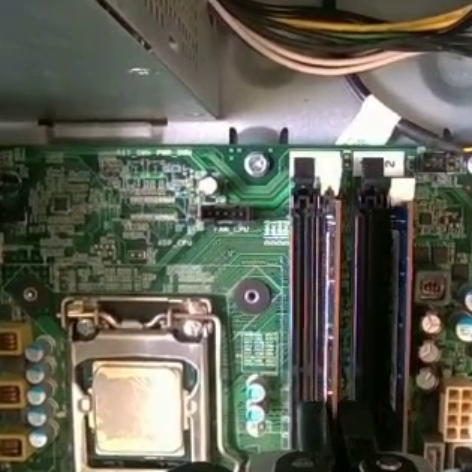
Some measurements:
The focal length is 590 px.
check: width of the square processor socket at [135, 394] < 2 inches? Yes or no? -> Yes.
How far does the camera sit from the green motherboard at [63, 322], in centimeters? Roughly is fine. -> 19
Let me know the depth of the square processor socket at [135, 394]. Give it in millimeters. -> 197
